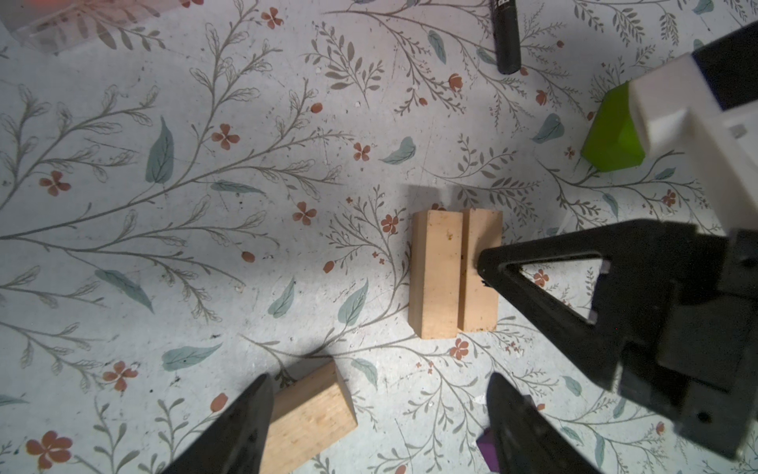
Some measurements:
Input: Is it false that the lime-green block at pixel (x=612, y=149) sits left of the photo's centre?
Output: yes
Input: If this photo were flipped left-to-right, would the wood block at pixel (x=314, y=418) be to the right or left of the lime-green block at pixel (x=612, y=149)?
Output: right
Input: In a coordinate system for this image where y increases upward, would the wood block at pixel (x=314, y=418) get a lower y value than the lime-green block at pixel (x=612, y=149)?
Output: yes
